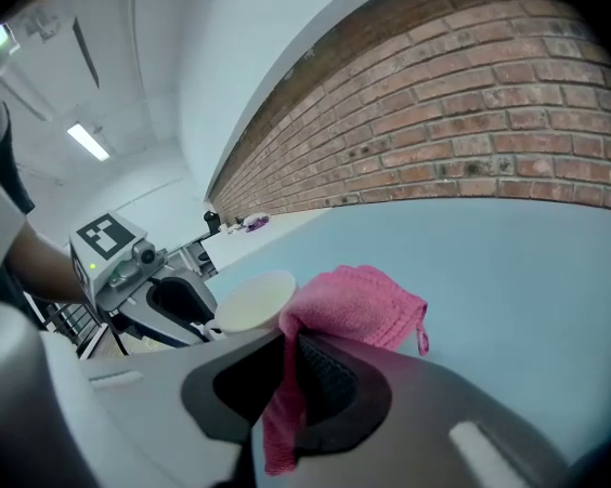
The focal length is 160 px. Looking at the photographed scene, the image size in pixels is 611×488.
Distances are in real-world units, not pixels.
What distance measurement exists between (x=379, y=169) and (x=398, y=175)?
6.9 centimetres

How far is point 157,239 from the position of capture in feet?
8.34

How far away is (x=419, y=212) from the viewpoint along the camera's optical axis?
15.30 inches

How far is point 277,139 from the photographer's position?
0.82 metres

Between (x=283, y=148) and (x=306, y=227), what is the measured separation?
526mm

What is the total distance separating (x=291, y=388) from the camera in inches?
3.50

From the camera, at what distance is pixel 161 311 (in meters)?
0.12

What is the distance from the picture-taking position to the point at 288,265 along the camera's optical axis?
1.237 ft

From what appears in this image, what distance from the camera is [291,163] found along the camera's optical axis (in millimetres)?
843

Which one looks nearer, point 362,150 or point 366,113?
point 366,113

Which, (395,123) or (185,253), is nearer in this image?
(395,123)

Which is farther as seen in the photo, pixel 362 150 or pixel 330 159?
pixel 330 159

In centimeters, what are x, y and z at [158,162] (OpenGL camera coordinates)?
(-292.2, 169.3, -240.3)

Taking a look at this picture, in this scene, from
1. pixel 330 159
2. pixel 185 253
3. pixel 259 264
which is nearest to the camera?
pixel 259 264

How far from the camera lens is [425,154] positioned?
394mm

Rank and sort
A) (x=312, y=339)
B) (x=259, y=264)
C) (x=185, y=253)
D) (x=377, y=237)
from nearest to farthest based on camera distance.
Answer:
(x=312, y=339) → (x=377, y=237) → (x=259, y=264) → (x=185, y=253)

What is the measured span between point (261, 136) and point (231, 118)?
22.6cm

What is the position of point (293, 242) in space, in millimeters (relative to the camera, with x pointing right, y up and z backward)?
(-39, 4, -510)

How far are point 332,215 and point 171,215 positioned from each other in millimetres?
3481

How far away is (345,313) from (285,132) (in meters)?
0.91

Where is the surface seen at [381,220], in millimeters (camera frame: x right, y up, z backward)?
(211, 67, -434)

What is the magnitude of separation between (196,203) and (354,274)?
3714mm

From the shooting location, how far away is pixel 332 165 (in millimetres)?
662
